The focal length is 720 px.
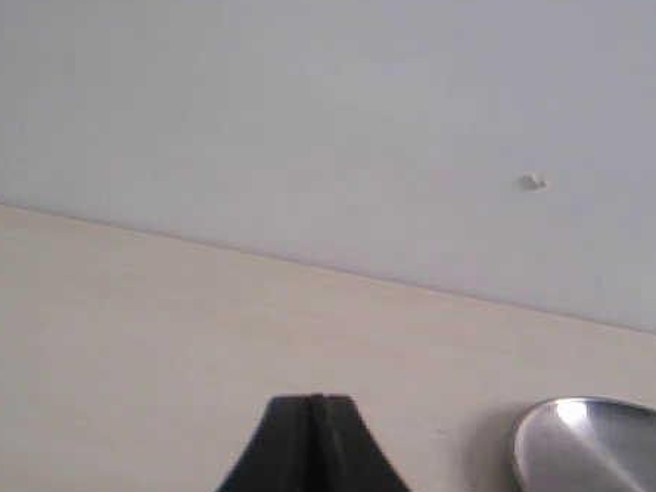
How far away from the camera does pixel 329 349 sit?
1.889 ft

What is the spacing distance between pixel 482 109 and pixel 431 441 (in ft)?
0.97

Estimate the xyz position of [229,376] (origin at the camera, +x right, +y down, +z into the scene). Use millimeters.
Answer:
(-71, 94, 518)

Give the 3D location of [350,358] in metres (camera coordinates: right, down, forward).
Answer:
(0.017, 0.089, 0.570)

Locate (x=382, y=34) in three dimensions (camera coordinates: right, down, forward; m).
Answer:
(0.046, -0.178, 0.616)

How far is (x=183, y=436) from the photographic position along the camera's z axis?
0.45 m

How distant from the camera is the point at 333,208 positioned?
27.15 inches

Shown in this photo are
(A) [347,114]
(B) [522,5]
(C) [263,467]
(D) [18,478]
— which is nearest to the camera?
(C) [263,467]

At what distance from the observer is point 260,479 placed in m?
0.09

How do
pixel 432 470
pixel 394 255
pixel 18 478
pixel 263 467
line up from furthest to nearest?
1. pixel 394 255
2. pixel 432 470
3. pixel 18 478
4. pixel 263 467

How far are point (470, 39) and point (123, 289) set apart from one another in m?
0.36

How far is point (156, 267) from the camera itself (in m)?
0.66

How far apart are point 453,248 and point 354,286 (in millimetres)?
101

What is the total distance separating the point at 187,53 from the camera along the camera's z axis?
638 mm

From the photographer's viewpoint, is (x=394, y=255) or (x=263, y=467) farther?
(x=394, y=255)

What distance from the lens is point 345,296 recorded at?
0.67m

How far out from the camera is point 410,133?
0.65m

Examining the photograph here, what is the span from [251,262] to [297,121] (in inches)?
5.65

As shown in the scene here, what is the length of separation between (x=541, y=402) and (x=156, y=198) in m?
0.40

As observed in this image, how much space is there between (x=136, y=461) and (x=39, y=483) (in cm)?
5.4

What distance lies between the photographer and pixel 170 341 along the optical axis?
1.794 feet

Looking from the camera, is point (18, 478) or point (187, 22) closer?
point (18, 478)

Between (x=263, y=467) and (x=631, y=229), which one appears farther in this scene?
(x=631, y=229)
